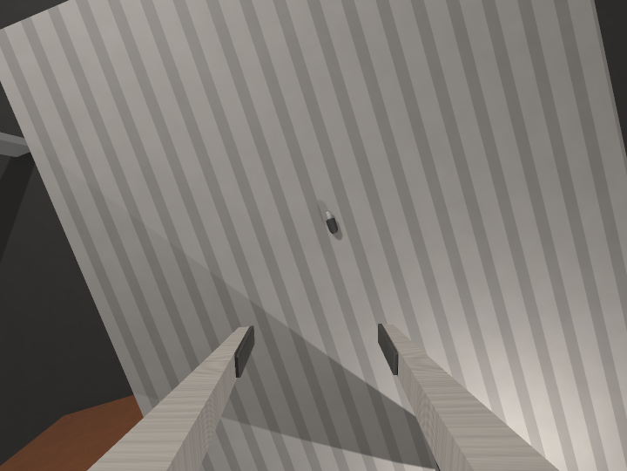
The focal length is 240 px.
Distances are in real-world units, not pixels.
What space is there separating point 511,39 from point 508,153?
0.178m

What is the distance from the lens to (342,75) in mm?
401

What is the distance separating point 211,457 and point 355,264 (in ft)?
1.605

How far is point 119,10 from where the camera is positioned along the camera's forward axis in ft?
1.322

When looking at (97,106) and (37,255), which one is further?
(37,255)

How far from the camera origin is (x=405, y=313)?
43.9 centimetres

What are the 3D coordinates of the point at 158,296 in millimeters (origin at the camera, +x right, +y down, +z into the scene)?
(-294, 115, 452)

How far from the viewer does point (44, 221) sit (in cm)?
114.4

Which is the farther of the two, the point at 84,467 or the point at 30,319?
the point at 30,319

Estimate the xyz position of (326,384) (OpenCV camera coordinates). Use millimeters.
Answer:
(26, 285, 458)

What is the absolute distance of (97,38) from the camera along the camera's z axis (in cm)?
40.9

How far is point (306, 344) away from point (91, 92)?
59.1 cm

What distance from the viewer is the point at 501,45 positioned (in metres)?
0.388

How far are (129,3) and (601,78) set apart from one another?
0.787 meters

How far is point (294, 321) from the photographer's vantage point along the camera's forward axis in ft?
1.469

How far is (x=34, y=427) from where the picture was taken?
1261 millimetres

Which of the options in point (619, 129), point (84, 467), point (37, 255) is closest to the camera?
point (619, 129)
